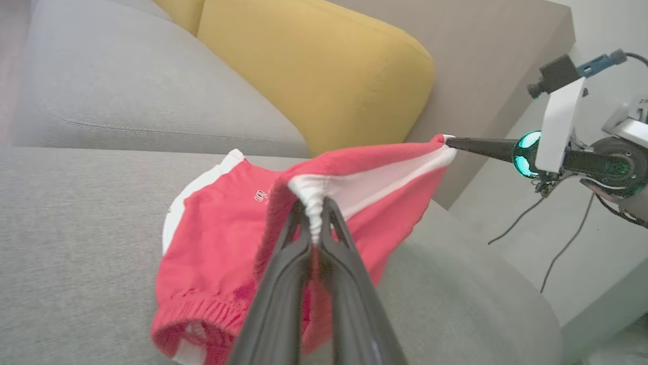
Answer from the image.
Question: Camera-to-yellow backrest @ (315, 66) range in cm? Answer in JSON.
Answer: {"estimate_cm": 78.6}

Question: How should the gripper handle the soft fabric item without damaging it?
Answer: Hold it firmly by an edge and lift it gently, without yanking or overstretching the fabric.

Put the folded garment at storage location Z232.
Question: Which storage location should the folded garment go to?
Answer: Z232

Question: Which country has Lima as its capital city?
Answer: Peru

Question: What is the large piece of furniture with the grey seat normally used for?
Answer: It is normally used for sitting or lounging on.

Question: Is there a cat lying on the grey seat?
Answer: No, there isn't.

